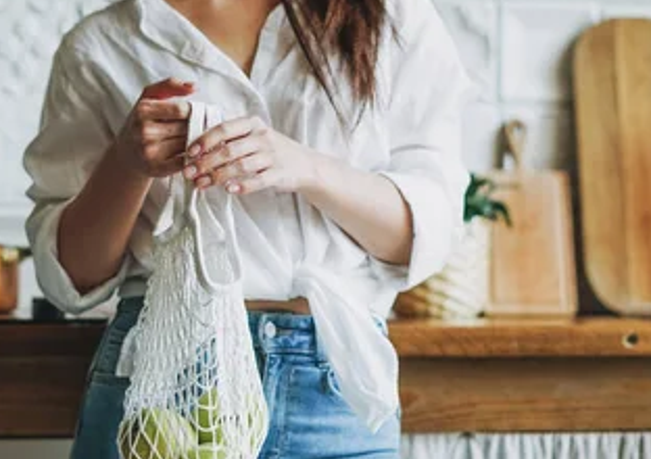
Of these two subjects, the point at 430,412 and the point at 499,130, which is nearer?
the point at 430,412

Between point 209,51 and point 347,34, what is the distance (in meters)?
0.13

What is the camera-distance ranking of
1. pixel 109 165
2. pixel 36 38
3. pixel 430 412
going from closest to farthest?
pixel 109 165 < pixel 430 412 < pixel 36 38

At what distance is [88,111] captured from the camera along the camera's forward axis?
4.70 ft

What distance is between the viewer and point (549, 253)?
2157 mm

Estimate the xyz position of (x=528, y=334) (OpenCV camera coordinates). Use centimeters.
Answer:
(22, 12, 163)

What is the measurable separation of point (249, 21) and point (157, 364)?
0.38 metres

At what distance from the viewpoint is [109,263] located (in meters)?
1.35

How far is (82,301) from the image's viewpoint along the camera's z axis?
1.39 meters

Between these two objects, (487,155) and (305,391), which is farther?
(487,155)

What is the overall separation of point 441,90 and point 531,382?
0.41 meters

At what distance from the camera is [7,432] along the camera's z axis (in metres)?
1.61

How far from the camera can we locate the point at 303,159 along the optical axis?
1252 mm

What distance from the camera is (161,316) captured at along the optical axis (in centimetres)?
123

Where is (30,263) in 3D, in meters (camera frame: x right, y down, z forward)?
(-0.43, 0.05, 2.15)

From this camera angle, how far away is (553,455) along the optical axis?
167 cm

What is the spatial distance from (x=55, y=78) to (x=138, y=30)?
10 centimetres

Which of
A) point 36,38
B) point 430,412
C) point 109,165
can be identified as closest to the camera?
point 109,165

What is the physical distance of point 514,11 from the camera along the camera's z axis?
2219 mm

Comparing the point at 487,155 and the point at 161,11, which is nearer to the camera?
the point at 161,11

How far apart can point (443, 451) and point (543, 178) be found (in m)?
0.65

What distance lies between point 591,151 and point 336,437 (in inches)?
40.0

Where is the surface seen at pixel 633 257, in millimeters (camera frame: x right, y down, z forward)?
(455, 41, 2184)
